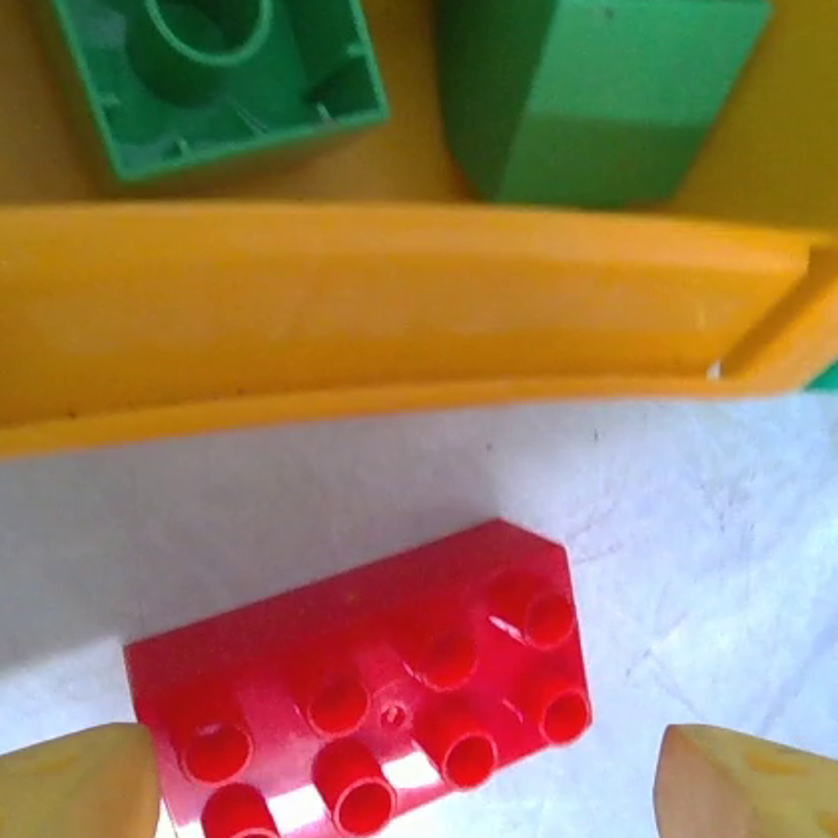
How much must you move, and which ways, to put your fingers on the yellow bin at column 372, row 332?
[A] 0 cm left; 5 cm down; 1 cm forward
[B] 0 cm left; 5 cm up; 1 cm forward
B
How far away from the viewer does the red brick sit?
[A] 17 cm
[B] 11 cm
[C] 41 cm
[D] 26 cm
B
